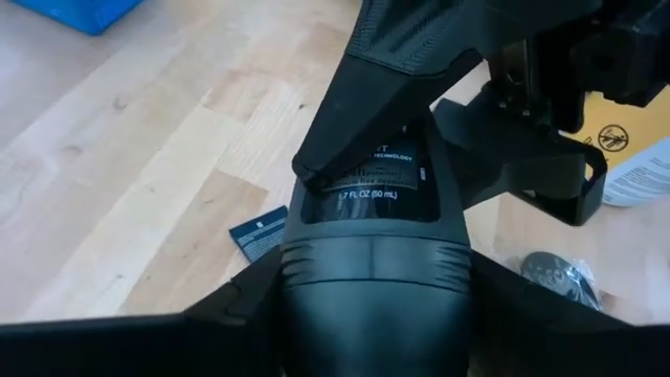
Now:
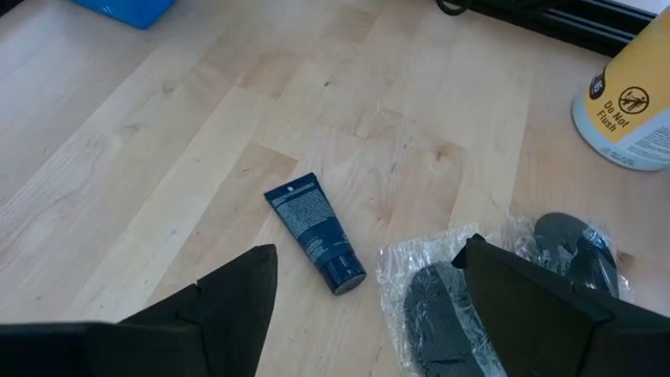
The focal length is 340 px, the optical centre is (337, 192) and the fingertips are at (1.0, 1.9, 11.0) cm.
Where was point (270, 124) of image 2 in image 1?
[238, 149]
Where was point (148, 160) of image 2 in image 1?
[91, 188]
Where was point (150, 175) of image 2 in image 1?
[93, 206]
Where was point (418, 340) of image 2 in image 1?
out of view
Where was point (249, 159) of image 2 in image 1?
[213, 189]
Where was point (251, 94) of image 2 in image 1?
[217, 115]
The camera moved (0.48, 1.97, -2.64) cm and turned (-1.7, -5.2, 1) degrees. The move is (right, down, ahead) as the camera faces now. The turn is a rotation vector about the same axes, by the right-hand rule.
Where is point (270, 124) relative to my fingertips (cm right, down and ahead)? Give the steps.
Same point in image 1: (238, 149)
Lens distortion: small
Without the rotation = (238, 149) rotated by (1.7, 5.2, -1) degrees = (270, 141)
Disparity in y = 141 - 124 = 17 px
Pixels from centre = 141 - 192 = -51 px
Depth = (focal length * move down - pixels from centre * move ahead) / disparity = (340 * 1.97 - (-51) * (-2.64)) / 17 = (669.8 - 134.64) / 17 = 535.16 / 17 = 31.5 cm
Right of the camera = (x - centre x) * depth / focal length = (270 - 337) * 31.5 / 340 = -6.2 cm
Down from the camera = (y - centre y) * depth / focal length = (124 - 192) * 31.5 / 340 = -6.3 cm
From the fingertips = (right, down, depth) - fingertips = (-6.2, -6.3, 31.5) - (1.0, 1.9, 11.0) = (-7.2, -8.2, 20.5) cm
Between the fingers? no
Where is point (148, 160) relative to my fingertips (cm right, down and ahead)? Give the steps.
Same point in image 1: (91, 188)
Lens distortion: small
Without the rotation = (91, 188) rotated by (1.7, 5.2, -1) degrees = (135, 182)
Disparity in y = 182 - 160 = 22 px
Pixels from centre = 182 - 192 = -10 px
Depth = (focal length * move down - pixels from centre * move ahead) / disparity = (340 * 1.97 - (-10) * (-2.64)) / 22 = (669.8 - 26.4) / 22 = 643.4 / 22 = 29.2 cm
Right of the camera ~ -16.4 cm
Down from the camera ~ -2.7 cm
From the fingertips = (right, down, depth) - fingertips = (-16.4, -2.7, 29.2) - (1.0, 1.9, 11.0) = (-17.4, -4.6, 18.2) cm
Between the fingers? no
